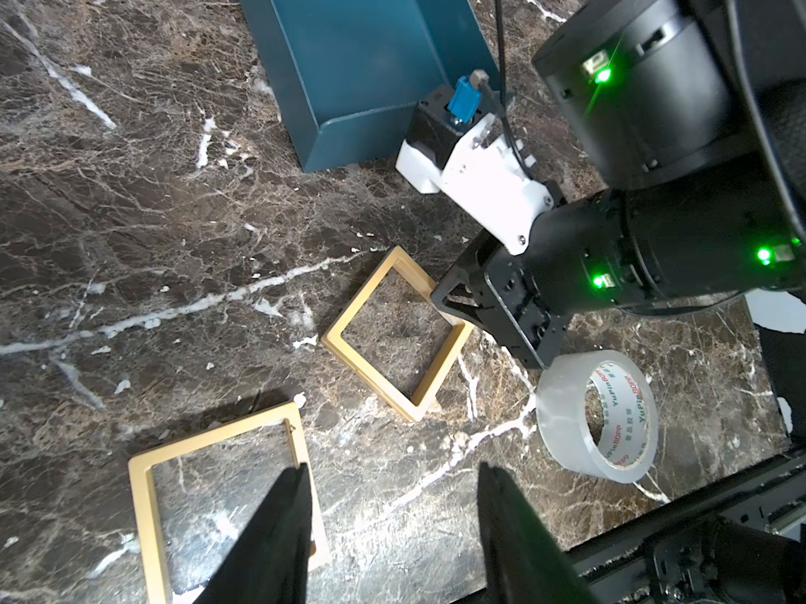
the tape roll_width	11 cm
the tape roll distance to camera	32 cm
